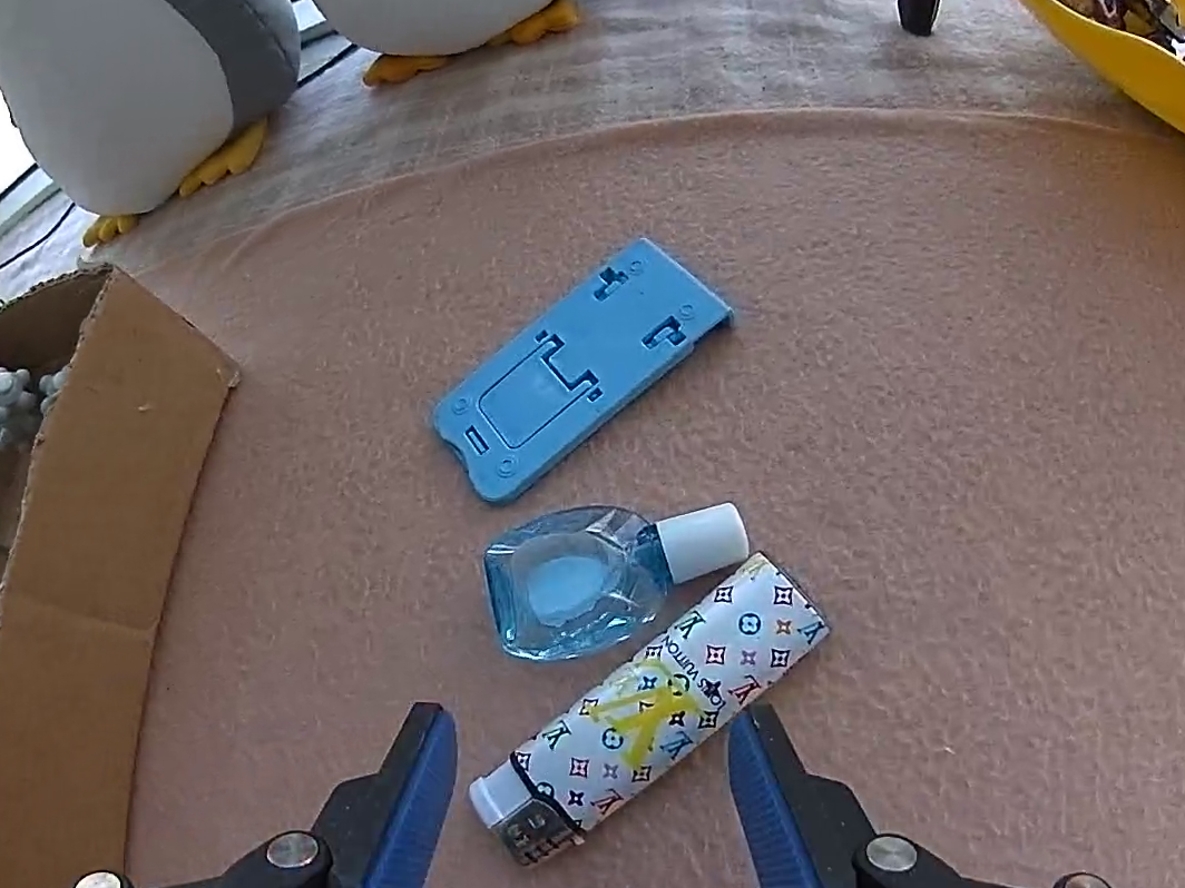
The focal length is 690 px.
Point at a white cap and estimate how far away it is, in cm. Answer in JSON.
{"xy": [707, 540], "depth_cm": 14.1}
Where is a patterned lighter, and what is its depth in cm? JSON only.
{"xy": [732, 645], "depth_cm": 13.4}
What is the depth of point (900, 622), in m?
0.14
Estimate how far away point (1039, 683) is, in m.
0.12
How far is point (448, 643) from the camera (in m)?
0.16
